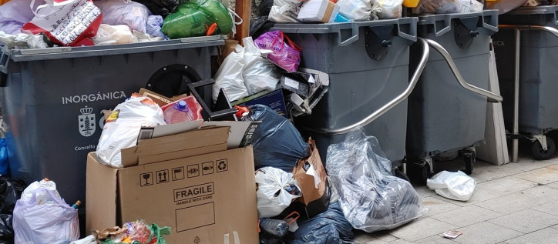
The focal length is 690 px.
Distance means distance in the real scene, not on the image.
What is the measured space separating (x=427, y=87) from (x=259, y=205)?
1869 mm

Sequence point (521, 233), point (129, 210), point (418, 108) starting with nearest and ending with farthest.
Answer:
point (129, 210), point (521, 233), point (418, 108)

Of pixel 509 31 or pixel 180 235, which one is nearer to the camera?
pixel 180 235

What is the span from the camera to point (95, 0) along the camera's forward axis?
4237mm

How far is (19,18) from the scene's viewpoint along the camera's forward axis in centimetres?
404

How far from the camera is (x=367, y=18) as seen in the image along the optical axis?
4717mm

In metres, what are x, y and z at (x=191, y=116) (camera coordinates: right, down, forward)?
(-0.49, -0.03, 3.89)

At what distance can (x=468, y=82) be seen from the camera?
5353 millimetres

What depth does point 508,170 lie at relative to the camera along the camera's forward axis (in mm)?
5782

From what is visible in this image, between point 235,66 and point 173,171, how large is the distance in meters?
1.12

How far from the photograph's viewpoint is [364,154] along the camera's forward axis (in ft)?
14.9

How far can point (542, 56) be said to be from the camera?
19.1ft

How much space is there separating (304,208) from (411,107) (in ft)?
4.97

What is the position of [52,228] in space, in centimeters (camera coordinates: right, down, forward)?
(-114, 54, 352)

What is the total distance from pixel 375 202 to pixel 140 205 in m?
1.47

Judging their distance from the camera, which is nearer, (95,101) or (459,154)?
(95,101)

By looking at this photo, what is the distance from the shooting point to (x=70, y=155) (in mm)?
3924

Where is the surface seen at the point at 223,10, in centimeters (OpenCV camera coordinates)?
(-35, -72, 445)

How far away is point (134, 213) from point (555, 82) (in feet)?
12.9

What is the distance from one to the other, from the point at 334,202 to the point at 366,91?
0.91m

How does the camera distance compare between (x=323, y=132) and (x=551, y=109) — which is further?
(x=551, y=109)

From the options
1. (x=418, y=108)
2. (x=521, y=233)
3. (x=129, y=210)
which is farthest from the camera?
(x=418, y=108)

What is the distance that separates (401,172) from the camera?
5.16 metres
